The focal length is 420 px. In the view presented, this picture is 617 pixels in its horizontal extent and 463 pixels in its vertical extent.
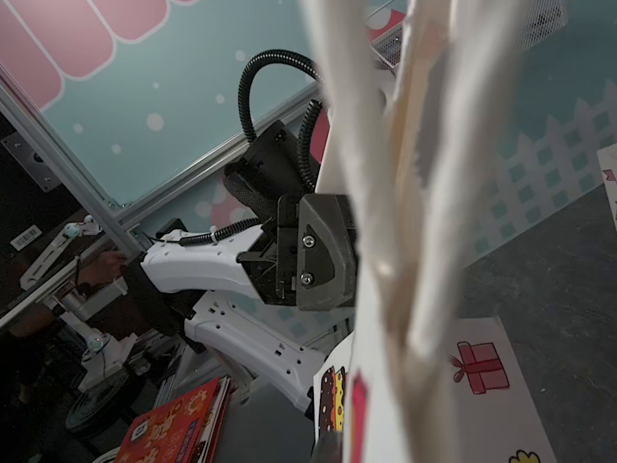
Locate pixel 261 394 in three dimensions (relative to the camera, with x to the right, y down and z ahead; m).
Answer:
(-0.092, 0.310, 0.875)

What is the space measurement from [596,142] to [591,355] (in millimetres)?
450

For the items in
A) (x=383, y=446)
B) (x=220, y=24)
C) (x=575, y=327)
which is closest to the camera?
(x=383, y=446)

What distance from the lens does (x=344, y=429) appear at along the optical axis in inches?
3.28

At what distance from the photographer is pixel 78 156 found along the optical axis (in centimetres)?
76.0

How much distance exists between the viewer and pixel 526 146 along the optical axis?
0.778 m

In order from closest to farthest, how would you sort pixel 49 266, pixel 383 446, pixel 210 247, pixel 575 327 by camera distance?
1. pixel 383 446
2. pixel 210 247
3. pixel 575 327
4. pixel 49 266

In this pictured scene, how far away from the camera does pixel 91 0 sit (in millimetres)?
674

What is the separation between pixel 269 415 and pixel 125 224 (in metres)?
0.422

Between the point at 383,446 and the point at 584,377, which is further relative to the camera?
the point at 584,377

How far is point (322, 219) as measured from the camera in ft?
0.823

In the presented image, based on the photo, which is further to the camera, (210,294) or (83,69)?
(83,69)

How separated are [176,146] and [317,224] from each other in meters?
0.569

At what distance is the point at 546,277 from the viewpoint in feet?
2.179

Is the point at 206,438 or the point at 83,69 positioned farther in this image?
the point at 206,438

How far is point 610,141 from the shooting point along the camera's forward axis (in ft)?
2.543

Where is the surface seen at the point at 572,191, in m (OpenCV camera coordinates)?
(0.546, -0.077, 0.814)

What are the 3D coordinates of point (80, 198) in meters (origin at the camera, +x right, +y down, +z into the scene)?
(-0.391, -0.054, 0.769)

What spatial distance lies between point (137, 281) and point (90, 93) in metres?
0.355

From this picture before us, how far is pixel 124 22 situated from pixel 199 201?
0.951 ft

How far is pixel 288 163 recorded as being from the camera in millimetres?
349

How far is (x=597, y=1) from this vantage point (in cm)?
68.2

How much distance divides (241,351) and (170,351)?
2.767 ft
